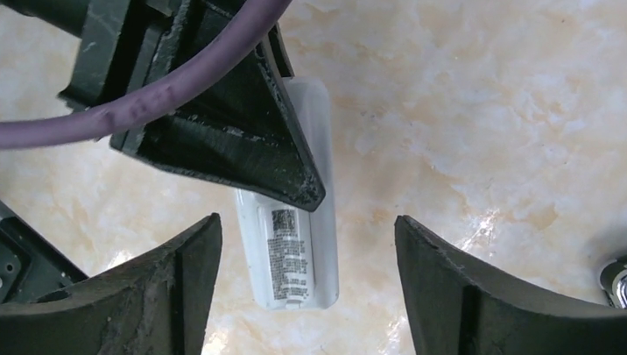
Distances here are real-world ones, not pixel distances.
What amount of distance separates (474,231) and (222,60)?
0.238 m

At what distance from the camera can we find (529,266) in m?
0.266

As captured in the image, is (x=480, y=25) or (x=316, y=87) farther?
(x=480, y=25)

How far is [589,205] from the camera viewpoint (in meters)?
0.253

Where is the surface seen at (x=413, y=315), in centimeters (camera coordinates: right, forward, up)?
(3.2, 12.2, -4.4)

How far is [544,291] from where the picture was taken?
80 mm

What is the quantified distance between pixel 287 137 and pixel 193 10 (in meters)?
0.057

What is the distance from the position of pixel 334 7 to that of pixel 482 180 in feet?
0.540

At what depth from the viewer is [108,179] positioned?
13.13 inches

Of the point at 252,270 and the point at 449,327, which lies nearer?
the point at 449,327

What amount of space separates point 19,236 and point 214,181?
0.321 m

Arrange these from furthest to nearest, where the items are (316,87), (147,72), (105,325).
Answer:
(316,87) > (147,72) > (105,325)

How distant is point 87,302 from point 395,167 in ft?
0.775

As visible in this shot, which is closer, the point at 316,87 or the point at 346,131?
the point at 316,87

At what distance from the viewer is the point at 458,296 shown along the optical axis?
0.278 feet

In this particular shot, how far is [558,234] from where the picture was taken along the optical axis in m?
0.259

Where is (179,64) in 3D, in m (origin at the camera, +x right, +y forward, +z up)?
(-0.044, 0.124, 0.037)

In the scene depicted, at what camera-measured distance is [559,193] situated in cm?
25.6

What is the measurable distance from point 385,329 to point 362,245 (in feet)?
0.222

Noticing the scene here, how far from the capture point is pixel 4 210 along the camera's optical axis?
36.2 cm

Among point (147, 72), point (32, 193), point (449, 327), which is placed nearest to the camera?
point (449, 327)

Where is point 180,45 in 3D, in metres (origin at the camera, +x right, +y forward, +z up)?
(-0.042, 0.120, 0.042)

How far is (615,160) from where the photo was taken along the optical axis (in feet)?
0.809
